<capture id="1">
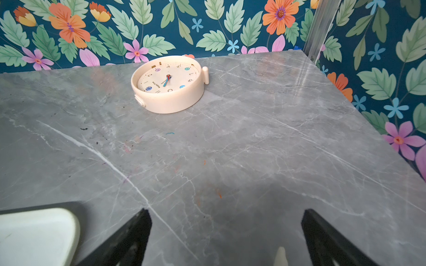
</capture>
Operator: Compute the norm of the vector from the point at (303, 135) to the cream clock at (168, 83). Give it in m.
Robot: 0.235 m
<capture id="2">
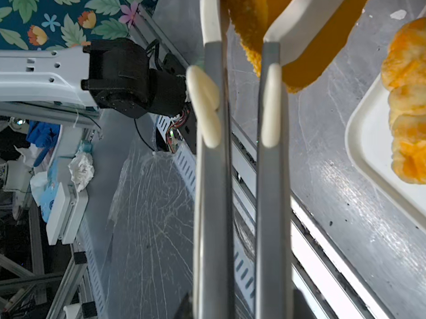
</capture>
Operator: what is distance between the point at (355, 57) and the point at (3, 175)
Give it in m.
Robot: 1.417 m
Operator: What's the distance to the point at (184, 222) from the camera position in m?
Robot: 0.473 m
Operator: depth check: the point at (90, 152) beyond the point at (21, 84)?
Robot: Yes
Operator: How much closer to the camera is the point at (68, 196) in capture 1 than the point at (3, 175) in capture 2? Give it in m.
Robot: 1.108 m
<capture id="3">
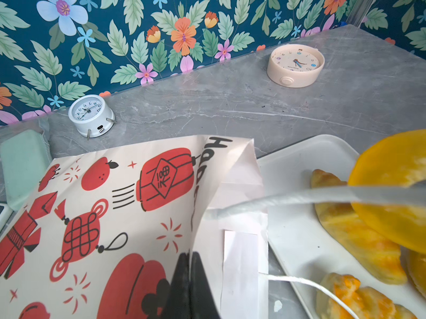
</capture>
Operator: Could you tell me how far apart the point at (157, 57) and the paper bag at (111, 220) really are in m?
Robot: 0.467 m
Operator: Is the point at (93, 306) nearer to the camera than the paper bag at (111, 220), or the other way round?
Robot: The point at (93, 306)
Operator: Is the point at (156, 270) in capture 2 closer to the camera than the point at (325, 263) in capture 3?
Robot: No
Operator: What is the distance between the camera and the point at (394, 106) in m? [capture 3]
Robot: 0.435 m
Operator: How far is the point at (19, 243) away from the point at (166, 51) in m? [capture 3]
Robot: 0.487 m
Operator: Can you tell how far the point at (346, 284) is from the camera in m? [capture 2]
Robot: 0.280 m
